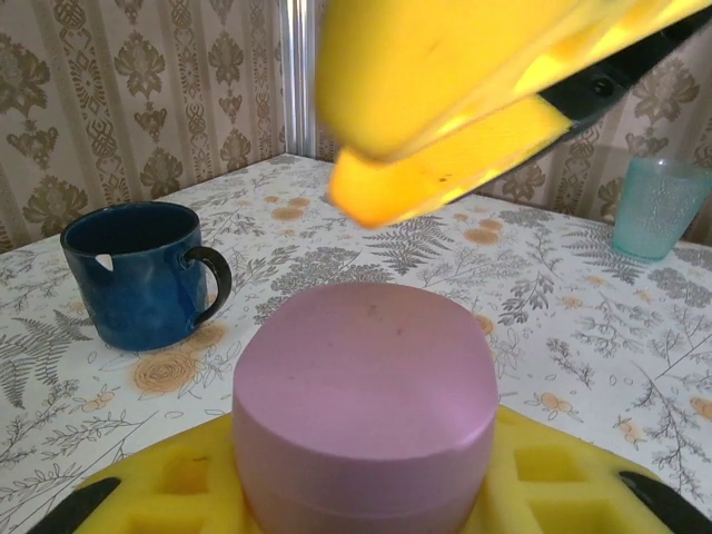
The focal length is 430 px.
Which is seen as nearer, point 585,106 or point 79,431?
point 585,106

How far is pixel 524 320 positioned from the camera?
0.371 m

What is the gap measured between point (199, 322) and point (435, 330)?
0.942ft

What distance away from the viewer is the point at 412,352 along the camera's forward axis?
0.066 metres

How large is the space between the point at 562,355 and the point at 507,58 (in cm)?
33.4

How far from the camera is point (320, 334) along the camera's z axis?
6.9 centimetres

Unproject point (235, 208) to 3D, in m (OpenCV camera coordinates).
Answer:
(-0.159, -0.076, 0.554)

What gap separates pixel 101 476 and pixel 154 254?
0.238 meters

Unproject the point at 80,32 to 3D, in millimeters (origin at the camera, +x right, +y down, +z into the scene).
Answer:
(-296, -249, 455)

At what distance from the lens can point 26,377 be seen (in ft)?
0.956

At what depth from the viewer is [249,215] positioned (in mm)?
539

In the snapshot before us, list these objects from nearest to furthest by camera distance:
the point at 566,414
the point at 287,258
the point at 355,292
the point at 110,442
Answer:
the point at 355,292 → the point at 110,442 → the point at 566,414 → the point at 287,258

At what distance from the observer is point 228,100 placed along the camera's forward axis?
2.146 ft

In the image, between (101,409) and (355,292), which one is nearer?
(355,292)

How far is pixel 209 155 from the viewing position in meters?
0.650

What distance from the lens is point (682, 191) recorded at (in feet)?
1.385

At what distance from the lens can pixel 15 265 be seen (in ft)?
1.356

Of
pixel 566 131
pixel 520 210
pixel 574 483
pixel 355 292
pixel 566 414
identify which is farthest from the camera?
pixel 520 210

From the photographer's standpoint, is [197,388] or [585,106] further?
[197,388]

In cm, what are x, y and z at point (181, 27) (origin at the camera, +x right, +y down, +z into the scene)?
(-22.9, -31.0, 55.3)

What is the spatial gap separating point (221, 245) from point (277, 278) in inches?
3.76

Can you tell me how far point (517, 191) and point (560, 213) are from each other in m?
0.068

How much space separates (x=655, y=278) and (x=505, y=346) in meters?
0.221
